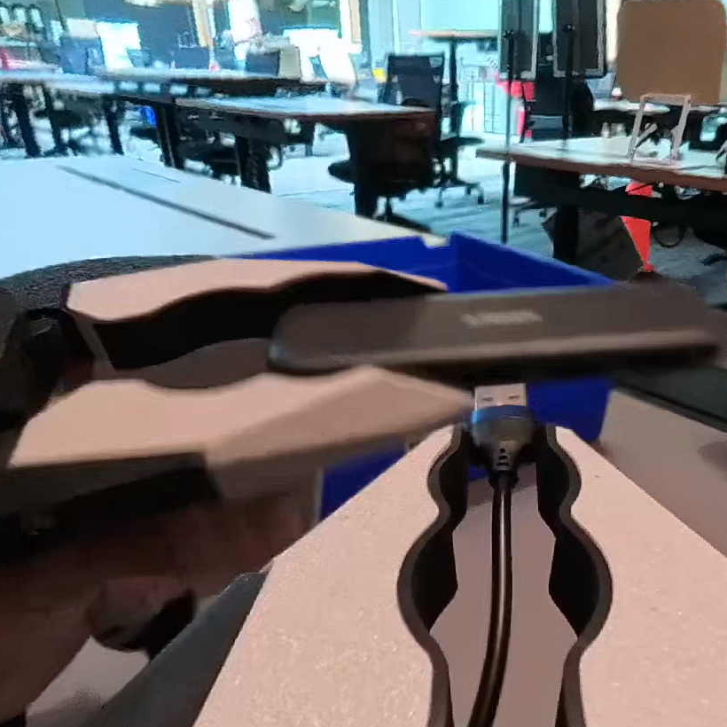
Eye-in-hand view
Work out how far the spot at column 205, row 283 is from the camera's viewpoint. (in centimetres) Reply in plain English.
Close to 21.7cm.
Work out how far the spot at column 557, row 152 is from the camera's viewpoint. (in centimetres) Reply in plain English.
Close to 231.4cm.
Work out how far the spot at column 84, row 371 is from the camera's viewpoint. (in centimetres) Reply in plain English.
Close to 22.1cm.
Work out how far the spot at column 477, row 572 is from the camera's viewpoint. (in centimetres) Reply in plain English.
Close to 34.0cm.
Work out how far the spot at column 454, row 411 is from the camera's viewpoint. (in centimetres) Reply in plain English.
Close to 17.6cm.
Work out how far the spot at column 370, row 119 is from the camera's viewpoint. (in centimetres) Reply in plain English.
Close to 342.6cm.
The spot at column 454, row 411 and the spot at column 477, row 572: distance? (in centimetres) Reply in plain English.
That's roughly 19.1cm.
